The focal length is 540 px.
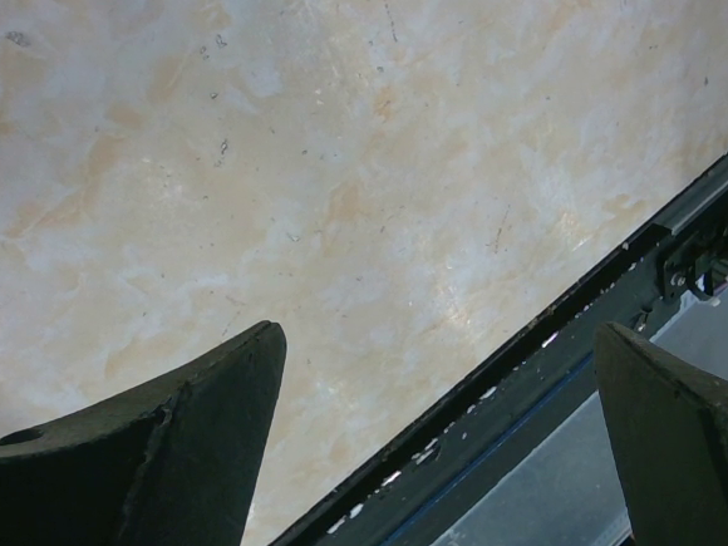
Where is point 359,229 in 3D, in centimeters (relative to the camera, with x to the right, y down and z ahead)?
(-0.1, -2.2, 26.9)

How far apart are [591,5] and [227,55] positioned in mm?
192

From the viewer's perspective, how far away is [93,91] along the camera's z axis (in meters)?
0.189

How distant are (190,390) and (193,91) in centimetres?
13.8

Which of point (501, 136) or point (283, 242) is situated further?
point (501, 136)

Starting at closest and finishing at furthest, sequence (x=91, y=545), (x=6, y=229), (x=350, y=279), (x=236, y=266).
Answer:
(x=91, y=545), (x=6, y=229), (x=236, y=266), (x=350, y=279)

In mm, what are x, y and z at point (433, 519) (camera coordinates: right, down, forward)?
(57, 200, 438)

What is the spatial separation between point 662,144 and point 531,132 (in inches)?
5.42

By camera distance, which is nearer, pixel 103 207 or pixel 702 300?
pixel 103 207

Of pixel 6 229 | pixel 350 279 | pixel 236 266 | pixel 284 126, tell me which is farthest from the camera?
pixel 350 279

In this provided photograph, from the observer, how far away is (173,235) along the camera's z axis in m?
0.227

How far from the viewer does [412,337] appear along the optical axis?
32.8 cm

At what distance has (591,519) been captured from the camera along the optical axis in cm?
65.2

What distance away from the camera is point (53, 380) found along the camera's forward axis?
0.763ft

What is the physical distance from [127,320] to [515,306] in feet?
0.783

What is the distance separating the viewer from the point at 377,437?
35.8 centimetres

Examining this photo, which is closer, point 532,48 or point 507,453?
point 532,48

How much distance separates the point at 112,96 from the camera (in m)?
0.192

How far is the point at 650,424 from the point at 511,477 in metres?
0.414

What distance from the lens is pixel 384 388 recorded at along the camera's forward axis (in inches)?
13.31

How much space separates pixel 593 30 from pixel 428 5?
0.111m

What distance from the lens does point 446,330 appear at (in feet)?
1.117

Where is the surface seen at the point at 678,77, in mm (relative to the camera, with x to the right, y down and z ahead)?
(210, -131, 335)
